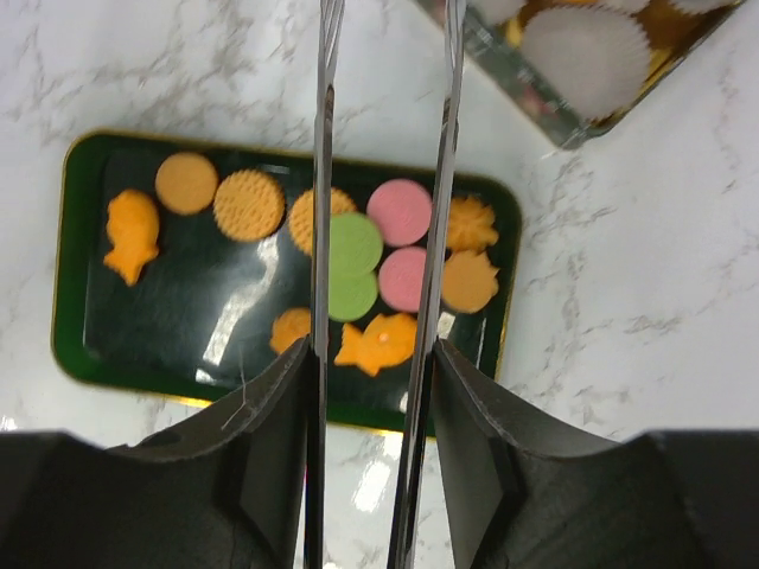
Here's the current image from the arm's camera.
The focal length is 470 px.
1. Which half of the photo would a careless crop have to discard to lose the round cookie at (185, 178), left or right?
left
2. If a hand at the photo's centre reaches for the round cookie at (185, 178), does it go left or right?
left
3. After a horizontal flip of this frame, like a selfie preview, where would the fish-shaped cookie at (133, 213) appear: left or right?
right
